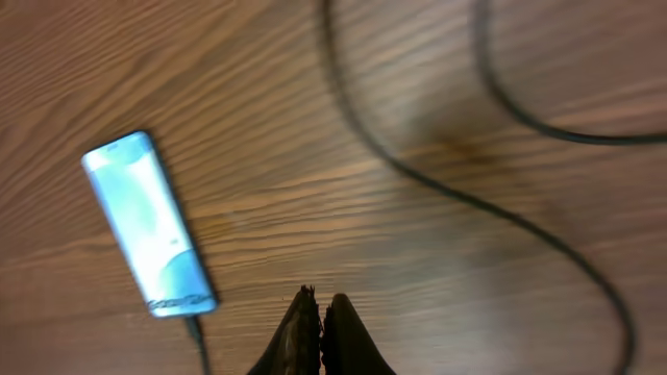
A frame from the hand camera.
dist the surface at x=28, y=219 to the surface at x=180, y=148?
roughly 21.4 centimeters

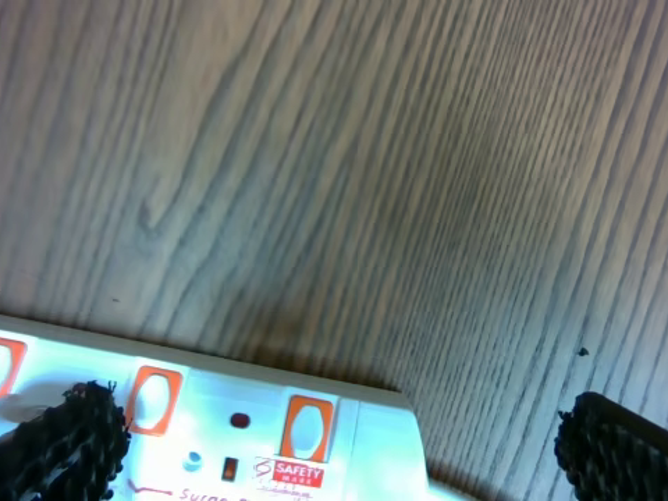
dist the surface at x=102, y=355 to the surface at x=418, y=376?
roughly 11.8 centimeters

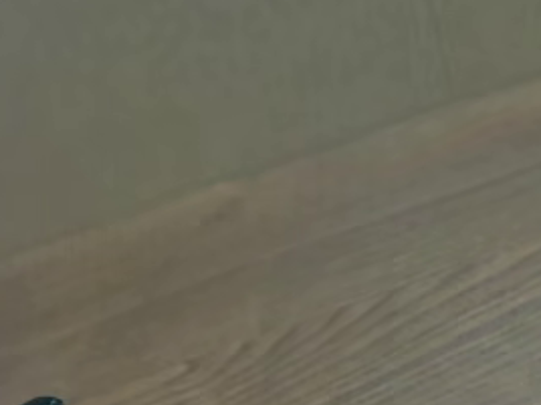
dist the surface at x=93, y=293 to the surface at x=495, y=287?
roughly 31.8 centimeters

